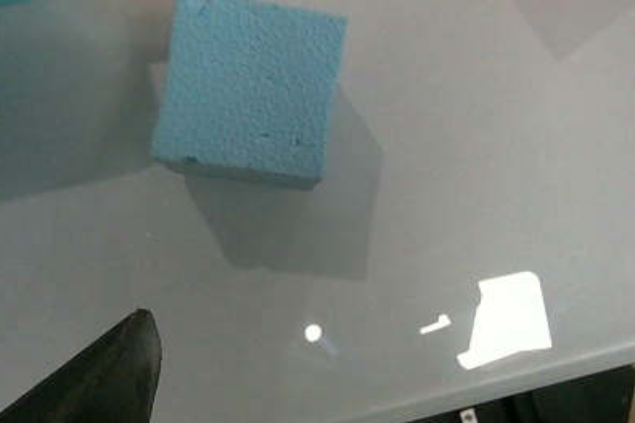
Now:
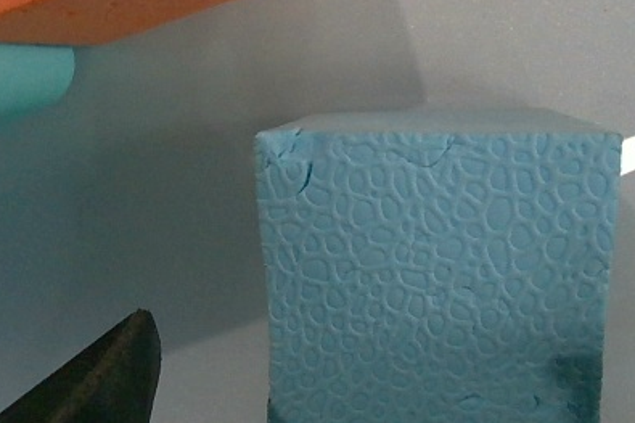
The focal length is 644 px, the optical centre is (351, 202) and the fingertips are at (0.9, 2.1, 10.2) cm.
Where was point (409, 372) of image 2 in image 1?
[234, 118]
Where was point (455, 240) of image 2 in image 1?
[267, 53]
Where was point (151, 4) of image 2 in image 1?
out of view
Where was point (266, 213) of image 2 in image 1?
[176, 24]
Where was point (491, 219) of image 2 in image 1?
[284, 46]
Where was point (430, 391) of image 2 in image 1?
[244, 130]
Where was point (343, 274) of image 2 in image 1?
[209, 61]
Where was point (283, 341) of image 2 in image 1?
[171, 92]
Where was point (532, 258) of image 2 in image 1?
[302, 67]
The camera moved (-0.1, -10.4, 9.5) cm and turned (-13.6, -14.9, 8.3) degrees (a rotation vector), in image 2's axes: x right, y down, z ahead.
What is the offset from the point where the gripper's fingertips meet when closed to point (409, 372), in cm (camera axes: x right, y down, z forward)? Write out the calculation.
Same point in image 1: (234, 118)
Lens distortion: small
Without the rotation = (234, 118) rotated by (13.6, 14.9, -8.3) degrees = (378, -36)
Shift in y = -36 - 372 = -408 px
Pixels from centre = -36 - 202 = -238 px
Depth = (focal length * move down - pixels from centre * move ahead) / shift = (644 * (-10.4) - (-238) * 9.5) / (-408) = (-6697.6 - (-2261)) / (-408) = -4436.6 / (-408) = 10.9 cm
Right of the camera = (x - centre x) * depth / focal length = (409 - 351) * 10.9 / 644 = 1.0 cm
Down from the camera = (y - centre y) * depth / focal length = (372 - 202) * 10.9 / 644 = 2.9 cm
From the fingertips = (right, down, depth) - fingertips = (1.0, 2.9, 10.9) - (0.9, 2.1, 10.2) = (0.1, 0.8, 0.7) cm
Between the fingers? maybe
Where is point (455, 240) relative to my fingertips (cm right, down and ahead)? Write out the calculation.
Same point in image 1: (267, 53)
Lens distortion: small
Without the rotation = (267, 53) rotated by (13.6, 14.9, -8.3) degrees = (401, -117)
Shift in y = -117 - 240 = -357 px
Pixels from centre = -117 - 202 = -319 px
Depth = (focal length * move down - pixels from centre * move ahead) / shift = (644 * (-10.4) - (-319) * 9.5) / (-357) = (-6697.6 - (-3030.5)) / (-357) = -3667.1 / (-357) = 10.3 cm
Right of the camera = (x - centre x) * depth / focal length = (455 - 351) * 10.3 / 644 = 1.7 cm
Down from the camera = (y - centre y) * depth / focal length = (240 - 202) * 10.3 / 644 = 0.6 cm
From the fingertips = (right, down, depth) - fingertips = (1.7, 0.6, 10.3) - (0.9, 2.1, 10.2) = (0.8, -1.5, 0.1) cm
Between the fingers? maybe
